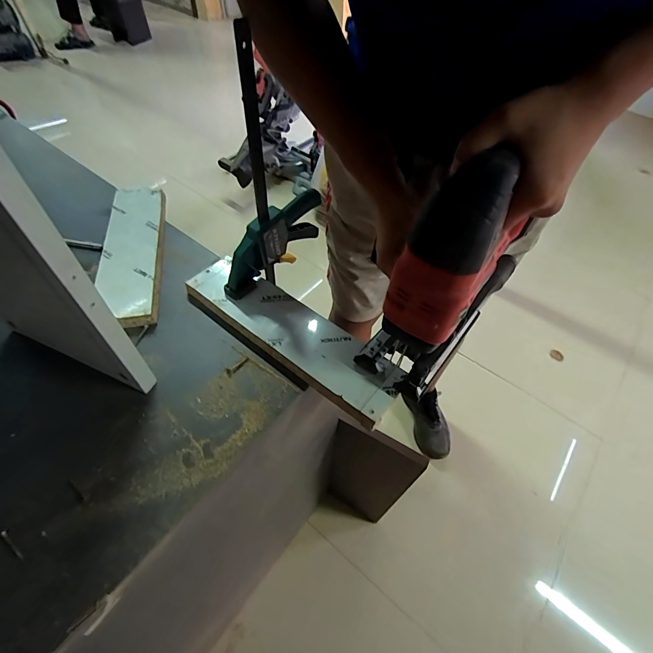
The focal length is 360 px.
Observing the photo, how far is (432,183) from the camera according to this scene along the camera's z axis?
1.640ft

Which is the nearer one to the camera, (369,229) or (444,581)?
(369,229)

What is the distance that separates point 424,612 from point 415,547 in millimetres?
155

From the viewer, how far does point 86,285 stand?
27.7 cm

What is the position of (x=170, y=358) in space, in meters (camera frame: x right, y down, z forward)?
(-0.184, 0.037, 0.426)

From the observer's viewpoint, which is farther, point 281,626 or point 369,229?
point 281,626

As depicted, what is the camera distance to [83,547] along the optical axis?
0.999 feet

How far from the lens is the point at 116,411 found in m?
0.378

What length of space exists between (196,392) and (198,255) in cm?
22.1

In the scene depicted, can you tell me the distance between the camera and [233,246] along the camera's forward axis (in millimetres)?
1837

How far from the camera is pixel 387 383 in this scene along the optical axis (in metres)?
0.386

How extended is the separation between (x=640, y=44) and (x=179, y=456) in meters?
0.505

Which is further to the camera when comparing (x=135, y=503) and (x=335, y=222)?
(x=335, y=222)

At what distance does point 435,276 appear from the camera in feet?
0.937

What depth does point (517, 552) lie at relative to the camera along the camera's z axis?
108.9 cm

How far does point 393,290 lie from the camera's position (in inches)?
12.66

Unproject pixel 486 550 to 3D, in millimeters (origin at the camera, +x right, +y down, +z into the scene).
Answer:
(487, 681, 1098)

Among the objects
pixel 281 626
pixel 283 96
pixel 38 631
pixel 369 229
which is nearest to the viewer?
pixel 38 631

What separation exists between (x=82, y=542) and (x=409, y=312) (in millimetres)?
342

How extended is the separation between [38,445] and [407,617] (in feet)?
3.461

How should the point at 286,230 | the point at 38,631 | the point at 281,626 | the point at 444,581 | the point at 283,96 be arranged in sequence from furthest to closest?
the point at 283,96 → the point at 444,581 → the point at 281,626 → the point at 286,230 → the point at 38,631

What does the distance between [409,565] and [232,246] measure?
1546mm

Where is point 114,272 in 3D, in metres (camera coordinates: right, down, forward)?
(-0.280, -0.072, 0.476)
